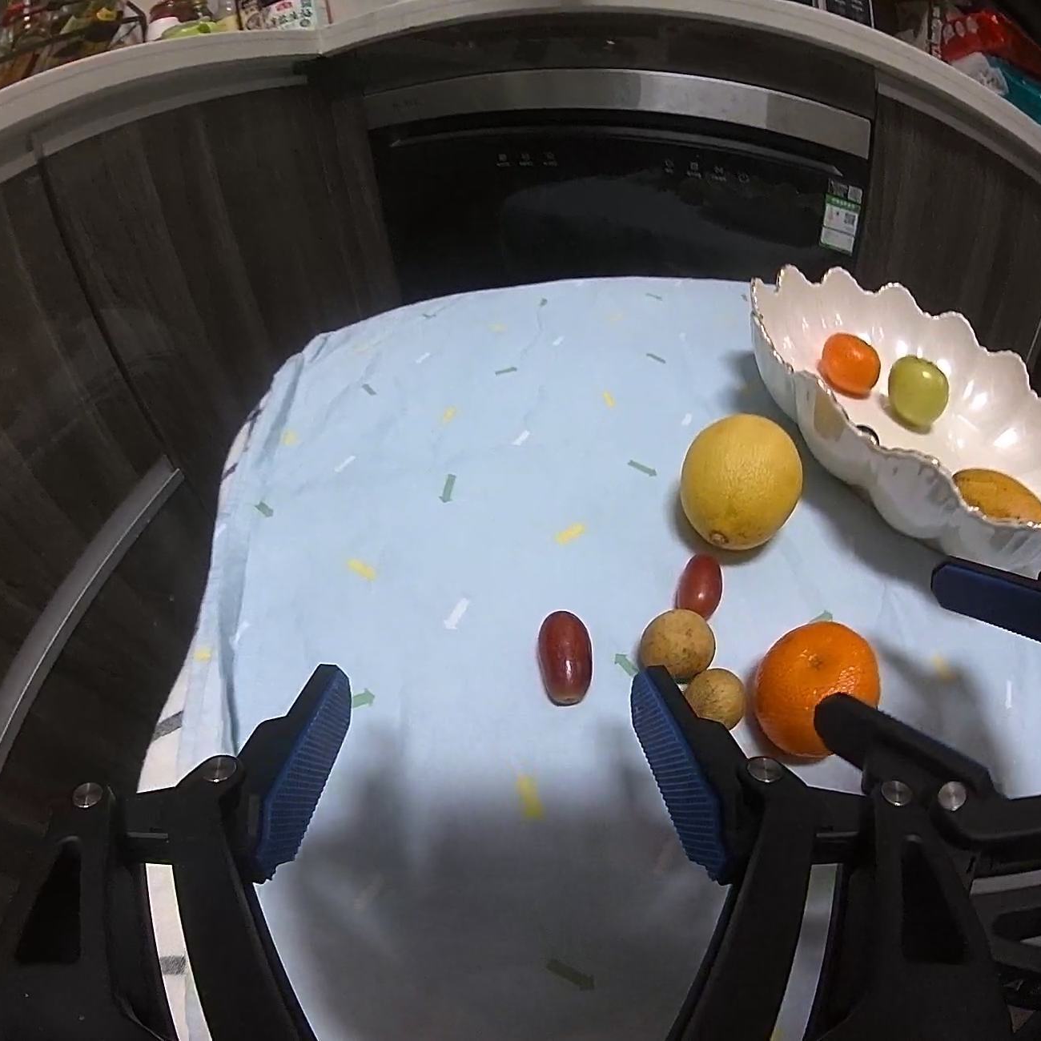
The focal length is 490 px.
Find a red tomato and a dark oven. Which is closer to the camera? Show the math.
Red tomato: pixel (564, 656), depth ≈ 16.2 cm
Dark oven: pixel (616, 200), depth ≈ 44.1 cm
Comparison: 16.2 < 44.1
Closer: red tomato
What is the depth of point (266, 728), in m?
0.085
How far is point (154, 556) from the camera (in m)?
0.392
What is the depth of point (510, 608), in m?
0.191
